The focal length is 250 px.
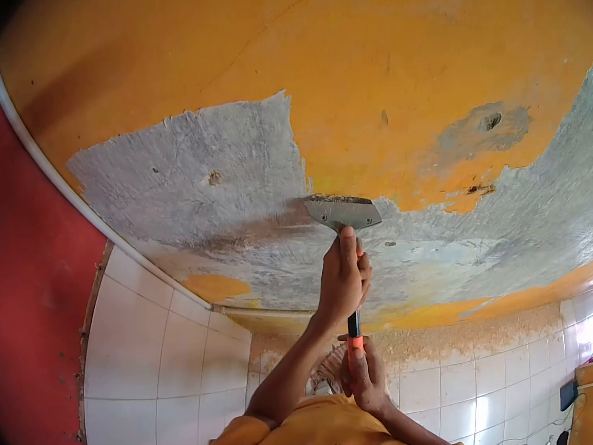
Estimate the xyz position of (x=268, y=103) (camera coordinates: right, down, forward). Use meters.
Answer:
(-0.029, -0.115, 0.217)

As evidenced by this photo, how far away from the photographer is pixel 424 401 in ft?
3.610

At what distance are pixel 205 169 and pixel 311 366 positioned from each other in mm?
317

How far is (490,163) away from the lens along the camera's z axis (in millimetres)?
234

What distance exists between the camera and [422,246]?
1.425ft

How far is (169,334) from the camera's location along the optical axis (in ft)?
2.195

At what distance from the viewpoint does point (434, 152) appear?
0.788 ft

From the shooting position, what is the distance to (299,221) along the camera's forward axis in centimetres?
39.3

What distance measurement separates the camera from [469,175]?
0.260m

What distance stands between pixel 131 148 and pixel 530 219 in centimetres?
68.3

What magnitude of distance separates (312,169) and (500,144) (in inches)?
9.46

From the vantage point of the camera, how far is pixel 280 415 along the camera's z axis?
31.9cm

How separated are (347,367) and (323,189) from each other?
0.281 metres

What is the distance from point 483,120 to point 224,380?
1.384m

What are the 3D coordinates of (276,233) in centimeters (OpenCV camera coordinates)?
(-3.5, 1.9, 42.9)

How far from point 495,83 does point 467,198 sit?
7.57 inches

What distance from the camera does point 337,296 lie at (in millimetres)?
302

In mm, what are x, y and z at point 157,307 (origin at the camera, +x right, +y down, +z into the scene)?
(-446, 258, 653)
